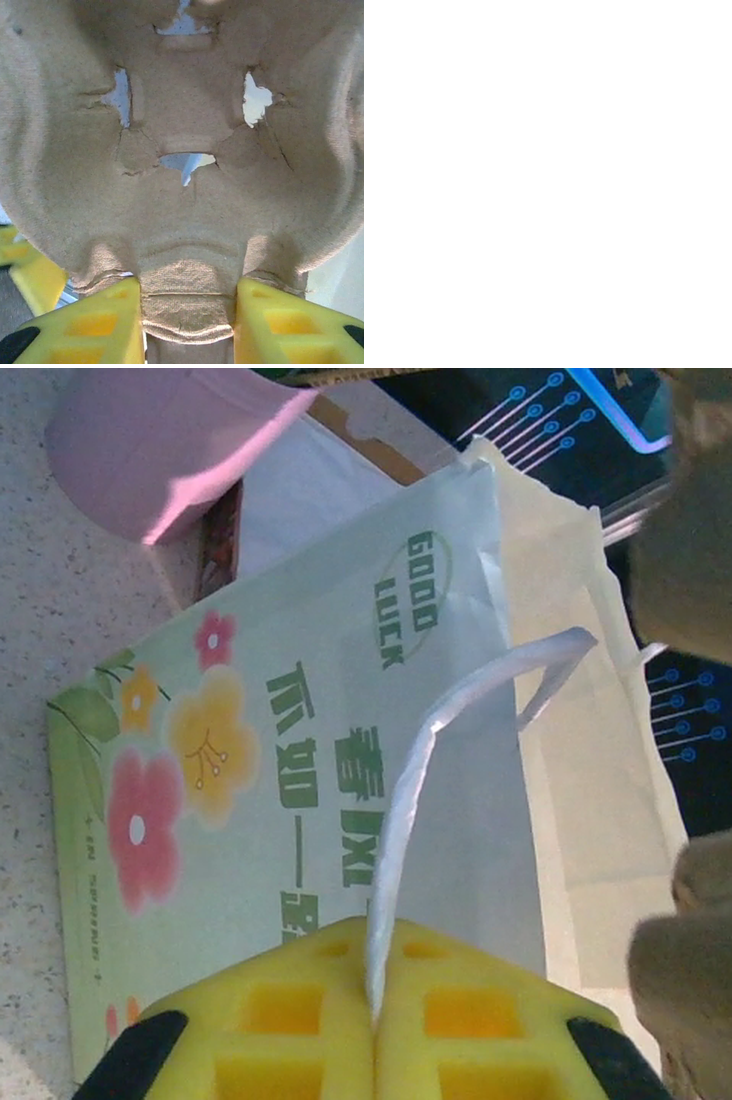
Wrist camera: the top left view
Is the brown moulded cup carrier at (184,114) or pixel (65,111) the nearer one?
pixel (65,111)
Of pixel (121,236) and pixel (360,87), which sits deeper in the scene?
pixel (121,236)
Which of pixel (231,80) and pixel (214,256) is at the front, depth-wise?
pixel (214,256)
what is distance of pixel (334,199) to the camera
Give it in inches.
3.1 in
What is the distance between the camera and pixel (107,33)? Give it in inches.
3.8 in
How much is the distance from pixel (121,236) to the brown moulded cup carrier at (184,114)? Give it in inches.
2.0 in
